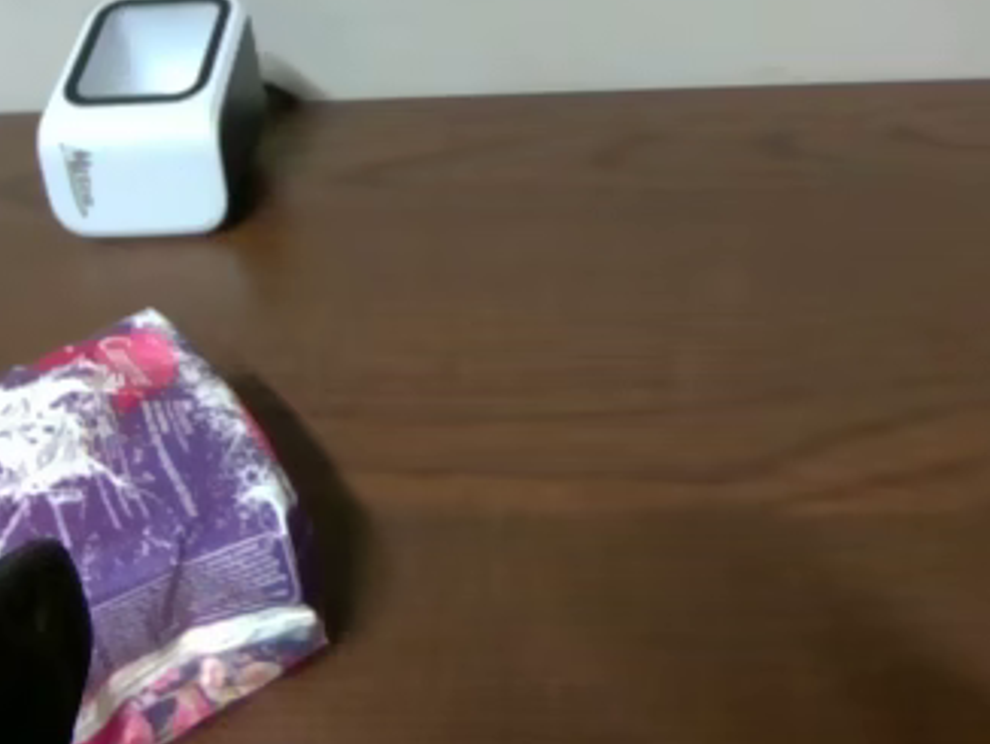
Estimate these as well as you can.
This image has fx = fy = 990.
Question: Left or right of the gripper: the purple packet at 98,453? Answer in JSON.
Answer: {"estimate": "left"}

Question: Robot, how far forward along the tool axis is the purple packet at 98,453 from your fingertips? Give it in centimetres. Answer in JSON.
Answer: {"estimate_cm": 13.8}

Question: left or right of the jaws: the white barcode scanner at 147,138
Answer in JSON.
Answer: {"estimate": "left"}

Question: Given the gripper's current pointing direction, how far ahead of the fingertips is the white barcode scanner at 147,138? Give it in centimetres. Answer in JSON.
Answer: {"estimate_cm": 35.1}

